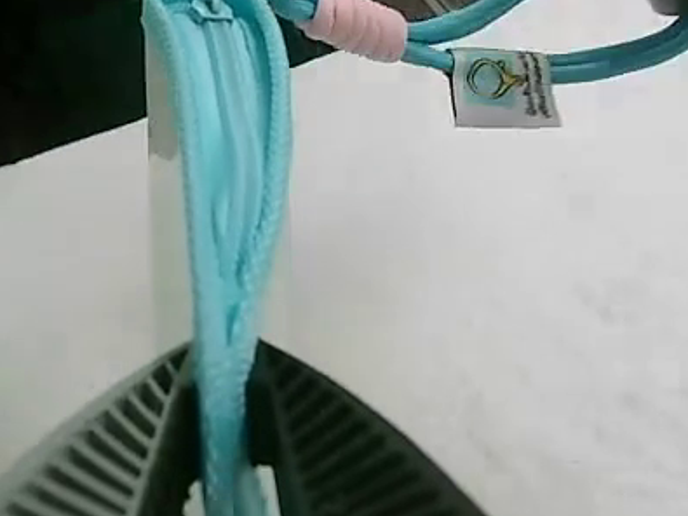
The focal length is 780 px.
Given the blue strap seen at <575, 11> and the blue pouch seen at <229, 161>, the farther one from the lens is the blue strap.
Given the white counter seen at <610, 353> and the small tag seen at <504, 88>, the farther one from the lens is the white counter.
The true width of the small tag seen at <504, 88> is 3 cm.
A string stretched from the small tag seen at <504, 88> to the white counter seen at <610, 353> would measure 19 cm.
